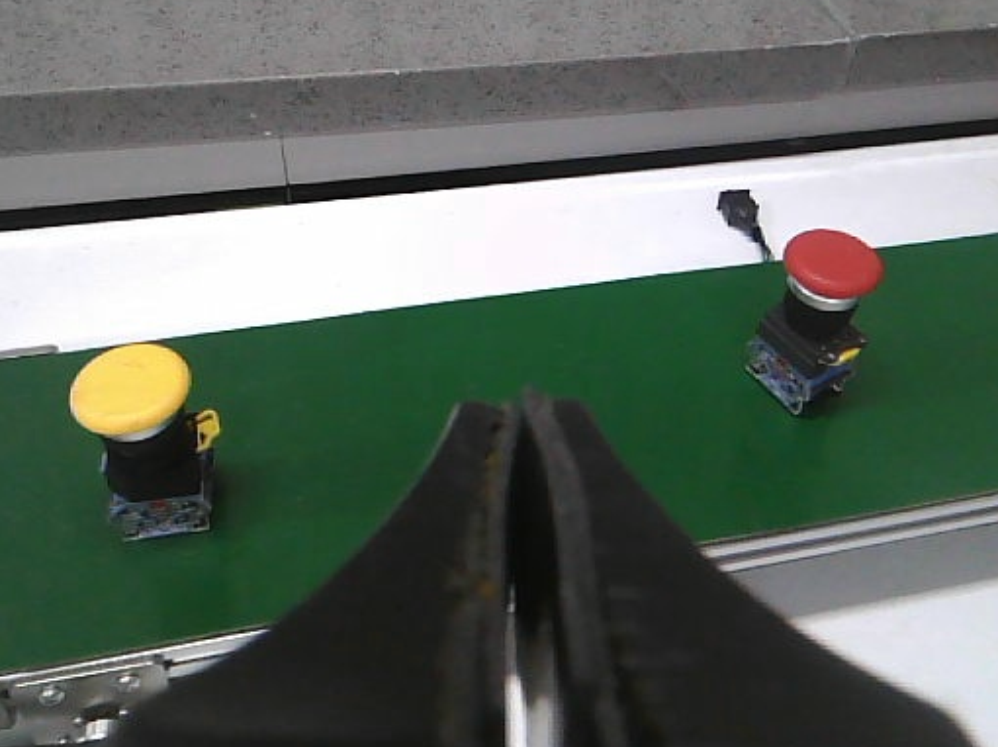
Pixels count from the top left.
the red button at (832, 263) width, estimated - 0.038 m
the red button at (832, 263) depth (from camera) - 0.384 m
